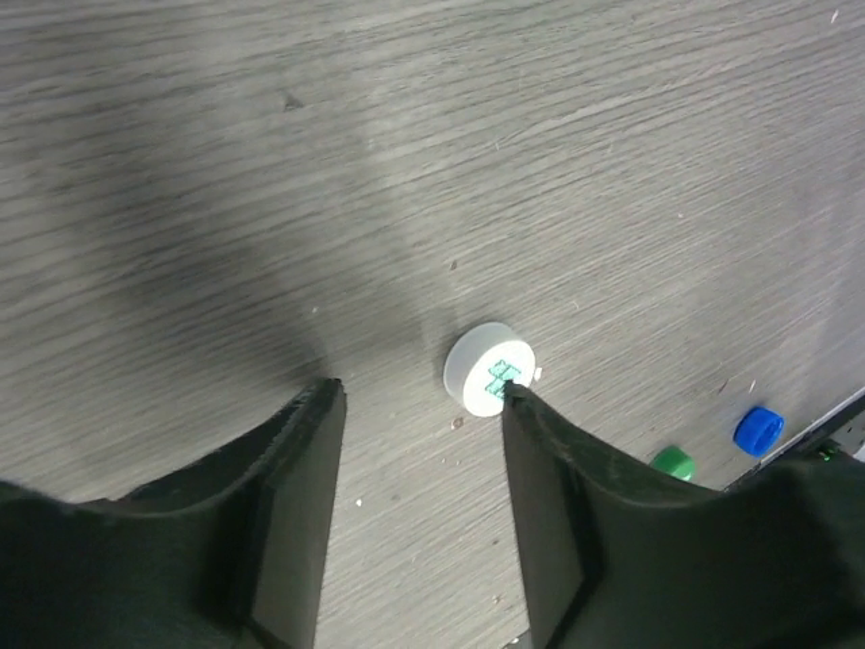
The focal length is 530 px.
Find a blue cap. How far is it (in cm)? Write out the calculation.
Position in the image: (758, 431)
Edges: (748, 451), (769, 410)
Apparent size = √((769 − 748)² + (451 − 410)²) = 46 px
Real size ≈ 2.8 cm
Distance = focal length × real size / apparent size = 530 × 2.8 / 46 = 32.3 cm
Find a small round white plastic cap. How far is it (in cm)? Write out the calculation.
Position in the image: (491, 357)
Edges: (456, 399), (518, 337)
Apparent size = √((518 − 456)² + (399 − 337)²) = 88 px
Real size ≈ 2.8 cm
Distance = focal length × real size / apparent size = 530 × 2.8 / 88 = 16.9 cm
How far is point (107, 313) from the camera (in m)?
0.115
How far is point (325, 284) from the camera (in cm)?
13.9
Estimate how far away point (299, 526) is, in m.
0.096
